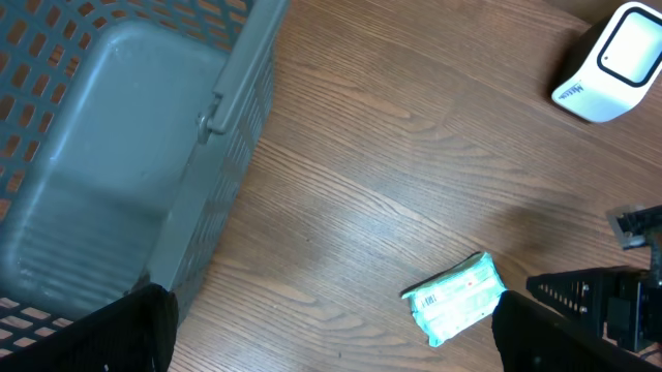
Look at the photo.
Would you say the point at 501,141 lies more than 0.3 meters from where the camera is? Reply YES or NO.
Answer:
YES
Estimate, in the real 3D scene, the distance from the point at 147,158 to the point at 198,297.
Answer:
They're about 0.190 meters apart.
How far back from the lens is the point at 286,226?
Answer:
Its depth is about 0.444 meters.
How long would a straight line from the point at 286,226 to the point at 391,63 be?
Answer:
Roughly 0.272 meters.
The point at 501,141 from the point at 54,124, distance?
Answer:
Somewhere around 0.591 meters.
